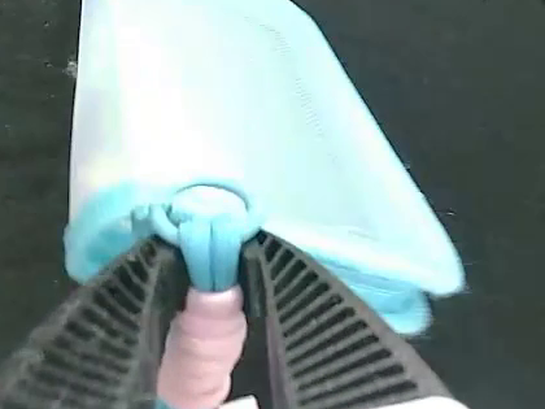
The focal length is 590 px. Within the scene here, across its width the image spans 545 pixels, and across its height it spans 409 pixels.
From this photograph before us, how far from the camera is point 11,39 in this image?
280 millimetres

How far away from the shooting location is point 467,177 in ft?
1.125

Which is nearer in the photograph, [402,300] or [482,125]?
[402,300]

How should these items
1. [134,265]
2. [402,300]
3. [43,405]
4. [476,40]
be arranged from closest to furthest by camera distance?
1. [43,405]
2. [134,265]
3. [402,300]
4. [476,40]

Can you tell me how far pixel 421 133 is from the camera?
13.58 inches

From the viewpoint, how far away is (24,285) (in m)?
0.237

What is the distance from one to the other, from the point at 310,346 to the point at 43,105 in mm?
223

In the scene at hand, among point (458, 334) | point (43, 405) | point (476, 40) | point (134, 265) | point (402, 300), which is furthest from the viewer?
point (476, 40)

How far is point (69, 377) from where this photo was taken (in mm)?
86

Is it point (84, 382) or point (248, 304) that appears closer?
point (84, 382)

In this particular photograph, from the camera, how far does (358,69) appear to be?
0.351 m

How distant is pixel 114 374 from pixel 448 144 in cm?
29.6

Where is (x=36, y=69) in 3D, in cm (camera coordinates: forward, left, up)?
(27.9, 11.4, 6.5)

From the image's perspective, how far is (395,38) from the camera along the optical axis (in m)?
0.373

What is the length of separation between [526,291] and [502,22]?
7.97 inches

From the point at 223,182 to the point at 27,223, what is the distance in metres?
0.146

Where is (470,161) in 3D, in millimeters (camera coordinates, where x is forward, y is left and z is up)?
(349, -116, 25)

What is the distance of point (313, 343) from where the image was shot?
0.094m

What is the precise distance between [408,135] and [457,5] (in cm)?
13.1

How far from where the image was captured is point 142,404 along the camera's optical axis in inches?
3.61

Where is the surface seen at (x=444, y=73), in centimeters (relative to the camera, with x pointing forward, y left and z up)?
(37.4, -11.0, 8.4)

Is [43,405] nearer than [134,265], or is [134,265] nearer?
[43,405]
